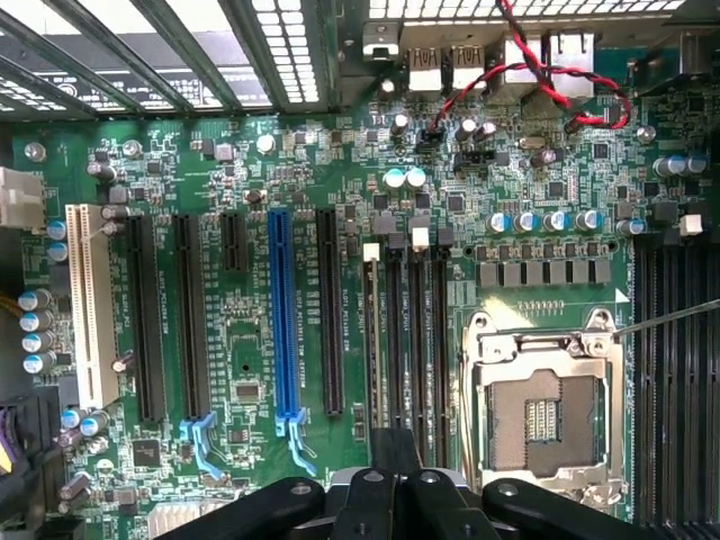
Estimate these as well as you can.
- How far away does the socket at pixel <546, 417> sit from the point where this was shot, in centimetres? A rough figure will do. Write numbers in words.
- twenty centimetres
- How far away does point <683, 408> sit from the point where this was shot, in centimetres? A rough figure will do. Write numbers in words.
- twenty centimetres
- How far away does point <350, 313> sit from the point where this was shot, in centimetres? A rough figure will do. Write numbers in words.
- twenty centimetres
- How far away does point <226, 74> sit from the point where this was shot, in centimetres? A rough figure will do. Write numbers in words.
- twenty centimetres
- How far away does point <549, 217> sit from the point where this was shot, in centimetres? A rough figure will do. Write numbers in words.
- nineteen centimetres
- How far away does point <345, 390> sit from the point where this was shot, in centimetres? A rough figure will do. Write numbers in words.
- twenty centimetres
